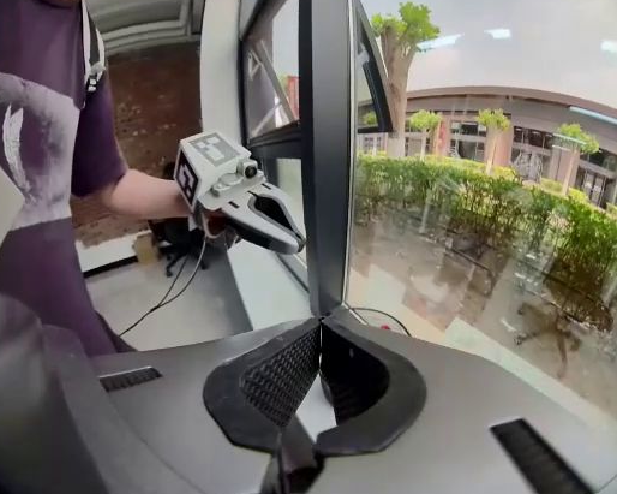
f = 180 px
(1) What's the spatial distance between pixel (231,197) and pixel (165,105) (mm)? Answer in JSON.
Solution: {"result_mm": 2350}
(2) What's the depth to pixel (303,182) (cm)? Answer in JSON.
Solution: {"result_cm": 47.9}
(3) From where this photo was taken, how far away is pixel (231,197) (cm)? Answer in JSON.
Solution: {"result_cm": 20.2}
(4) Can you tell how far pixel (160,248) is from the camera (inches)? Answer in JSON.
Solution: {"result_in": 70.2}
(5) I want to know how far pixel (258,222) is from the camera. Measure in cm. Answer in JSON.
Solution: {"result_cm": 19.4}
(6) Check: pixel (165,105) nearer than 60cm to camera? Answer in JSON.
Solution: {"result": false}
